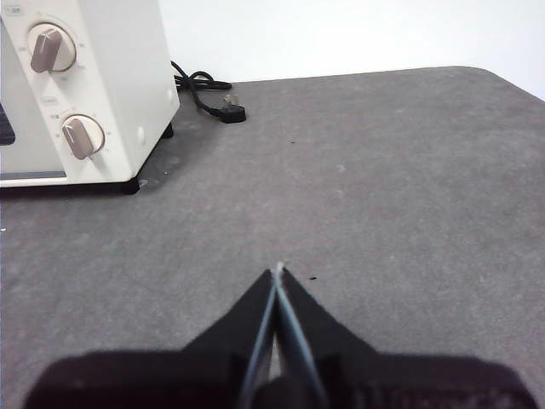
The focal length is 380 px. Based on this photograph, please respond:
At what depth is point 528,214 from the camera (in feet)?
1.130

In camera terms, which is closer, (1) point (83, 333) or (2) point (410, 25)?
(1) point (83, 333)

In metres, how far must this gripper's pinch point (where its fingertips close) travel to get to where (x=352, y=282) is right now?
0.166

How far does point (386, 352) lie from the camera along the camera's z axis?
23.7cm

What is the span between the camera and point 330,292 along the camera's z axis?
0.914ft

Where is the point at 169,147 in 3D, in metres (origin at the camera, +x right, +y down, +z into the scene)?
(-0.144, -0.072, 0.502)

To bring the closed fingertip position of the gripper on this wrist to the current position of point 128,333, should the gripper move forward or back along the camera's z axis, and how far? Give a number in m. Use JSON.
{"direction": "forward", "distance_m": 0.124}

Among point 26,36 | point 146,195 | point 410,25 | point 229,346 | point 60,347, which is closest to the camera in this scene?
point 229,346

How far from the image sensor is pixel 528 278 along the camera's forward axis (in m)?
0.282

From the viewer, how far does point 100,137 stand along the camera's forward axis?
0.347m

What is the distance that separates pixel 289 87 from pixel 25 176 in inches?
17.75

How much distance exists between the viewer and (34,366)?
0.240 metres

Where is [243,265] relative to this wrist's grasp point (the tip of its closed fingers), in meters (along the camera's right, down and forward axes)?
(-0.029, 0.024, 0.174)

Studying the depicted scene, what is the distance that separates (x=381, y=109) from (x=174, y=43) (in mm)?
387

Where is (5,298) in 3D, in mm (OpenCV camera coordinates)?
(-206, 72, 289)

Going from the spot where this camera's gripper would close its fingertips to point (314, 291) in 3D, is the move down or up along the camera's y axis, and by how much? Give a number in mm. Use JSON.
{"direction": "down", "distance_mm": 39}

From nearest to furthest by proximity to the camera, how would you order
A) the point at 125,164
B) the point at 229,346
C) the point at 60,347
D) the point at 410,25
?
the point at 229,346
the point at 60,347
the point at 125,164
the point at 410,25

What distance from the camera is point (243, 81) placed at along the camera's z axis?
0.735 m

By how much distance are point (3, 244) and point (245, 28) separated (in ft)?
1.696

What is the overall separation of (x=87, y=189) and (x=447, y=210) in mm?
370

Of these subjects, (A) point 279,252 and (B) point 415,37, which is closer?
(A) point 279,252

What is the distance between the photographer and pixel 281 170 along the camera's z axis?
1.429 feet

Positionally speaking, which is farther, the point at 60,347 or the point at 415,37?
the point at 415,37

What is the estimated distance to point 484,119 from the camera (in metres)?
0.522

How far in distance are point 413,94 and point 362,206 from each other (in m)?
0.341

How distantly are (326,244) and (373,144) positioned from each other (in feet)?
0.678

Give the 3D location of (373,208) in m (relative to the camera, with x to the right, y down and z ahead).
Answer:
(0.089, 0.005, 0.364)
